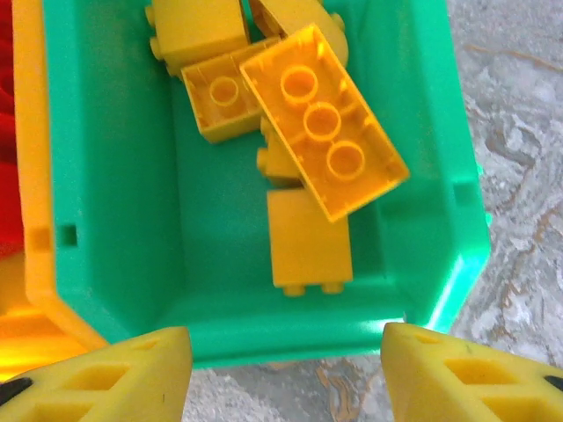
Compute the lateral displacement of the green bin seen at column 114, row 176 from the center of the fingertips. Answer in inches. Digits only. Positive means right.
-2.3

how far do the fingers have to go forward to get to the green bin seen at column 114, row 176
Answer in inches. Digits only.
1.6

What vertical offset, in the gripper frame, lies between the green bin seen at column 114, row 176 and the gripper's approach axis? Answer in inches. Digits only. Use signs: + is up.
1.3

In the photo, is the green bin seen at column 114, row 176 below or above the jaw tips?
above

